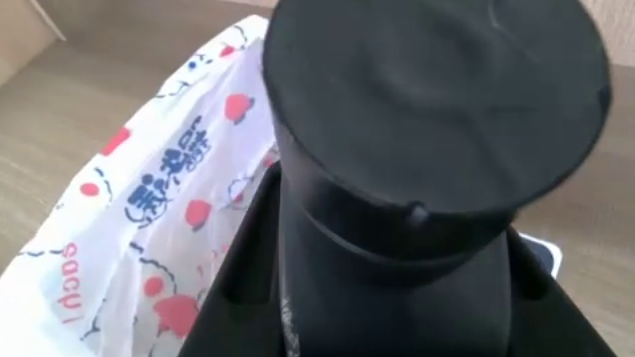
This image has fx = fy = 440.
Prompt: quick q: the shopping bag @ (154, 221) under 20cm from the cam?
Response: No.

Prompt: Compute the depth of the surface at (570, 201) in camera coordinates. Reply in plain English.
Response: About 37.0cm from the camera.

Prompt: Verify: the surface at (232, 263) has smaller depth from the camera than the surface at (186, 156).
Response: Yes.

